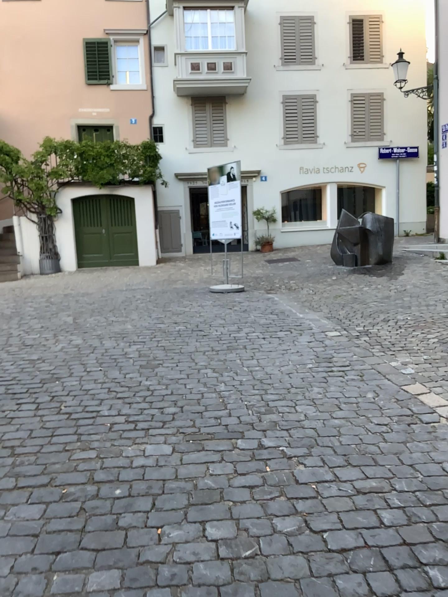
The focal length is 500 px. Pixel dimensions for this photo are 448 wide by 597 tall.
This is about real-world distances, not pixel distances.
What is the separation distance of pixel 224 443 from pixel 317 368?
5.07 ft

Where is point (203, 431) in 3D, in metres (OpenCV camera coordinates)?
(-0.12, 0.84, 3.03)

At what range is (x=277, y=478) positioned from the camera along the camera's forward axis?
2.46 meters

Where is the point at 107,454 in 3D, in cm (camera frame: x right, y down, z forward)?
(-64, 90, 276)

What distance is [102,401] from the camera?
3588mm

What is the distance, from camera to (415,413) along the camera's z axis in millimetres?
3191

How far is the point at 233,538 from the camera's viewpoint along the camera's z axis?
6.59 feet

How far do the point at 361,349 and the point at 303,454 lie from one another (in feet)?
7.15

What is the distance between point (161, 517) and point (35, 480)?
76 centimetres

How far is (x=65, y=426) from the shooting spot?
3154 mm

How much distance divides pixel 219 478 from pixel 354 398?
53.8 inches

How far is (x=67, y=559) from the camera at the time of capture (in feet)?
6.27

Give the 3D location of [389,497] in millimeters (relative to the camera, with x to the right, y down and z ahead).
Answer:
(763, 938, 2291)

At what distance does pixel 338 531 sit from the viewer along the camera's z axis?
6.72ft

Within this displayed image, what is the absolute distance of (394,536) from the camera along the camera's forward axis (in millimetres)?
2008

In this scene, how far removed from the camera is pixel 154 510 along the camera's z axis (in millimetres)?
2217
